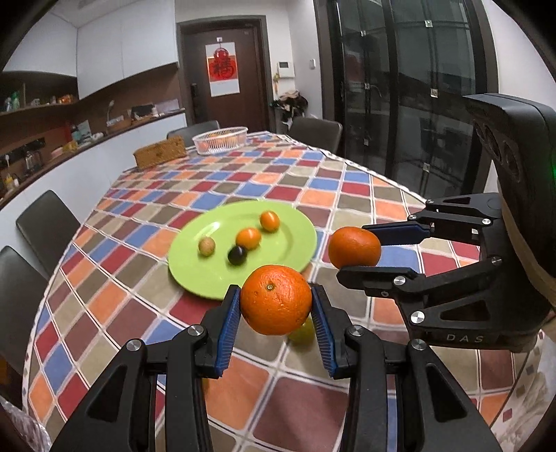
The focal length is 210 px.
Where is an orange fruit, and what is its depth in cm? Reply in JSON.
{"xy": [275, 295], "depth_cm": 10.2}
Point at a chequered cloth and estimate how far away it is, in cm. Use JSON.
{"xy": [113, 291], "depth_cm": 25.9}
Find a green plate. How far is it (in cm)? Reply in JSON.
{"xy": [207, 276], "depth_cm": 26.4}
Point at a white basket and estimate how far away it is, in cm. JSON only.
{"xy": [222, 140], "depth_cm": 84.4}
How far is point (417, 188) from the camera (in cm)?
122.7
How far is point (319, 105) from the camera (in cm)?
178.6
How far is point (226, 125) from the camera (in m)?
2.205
